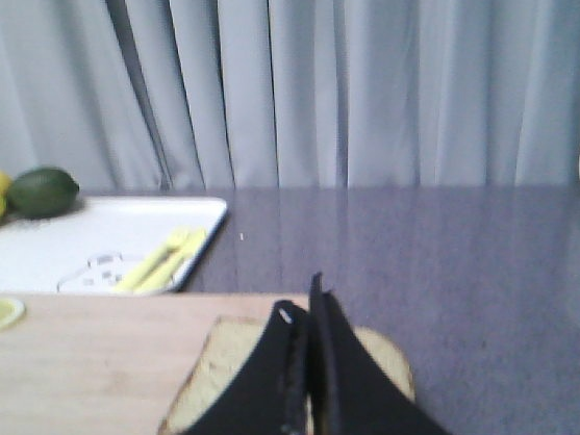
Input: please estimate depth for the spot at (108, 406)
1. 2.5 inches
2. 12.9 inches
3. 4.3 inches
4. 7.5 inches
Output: 2
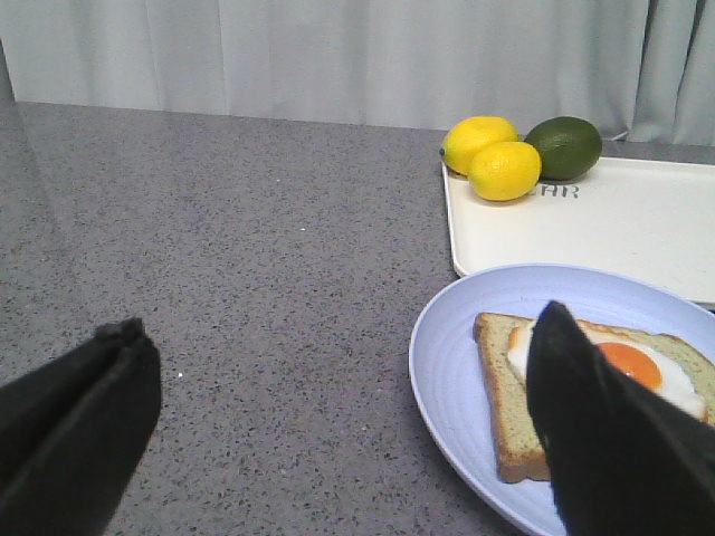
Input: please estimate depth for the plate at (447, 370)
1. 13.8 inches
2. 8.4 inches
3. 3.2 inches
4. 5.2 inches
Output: 1
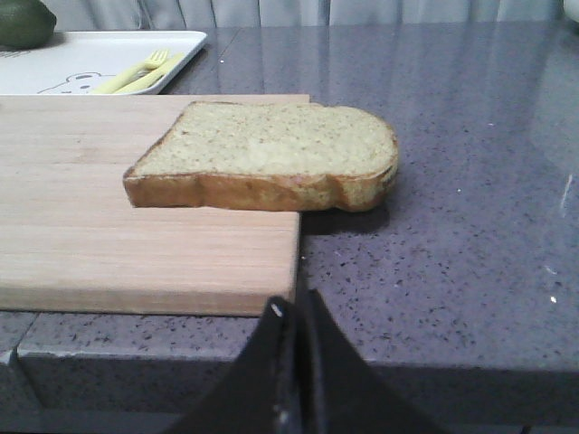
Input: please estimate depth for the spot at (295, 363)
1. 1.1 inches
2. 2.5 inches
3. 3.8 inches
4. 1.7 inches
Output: 3
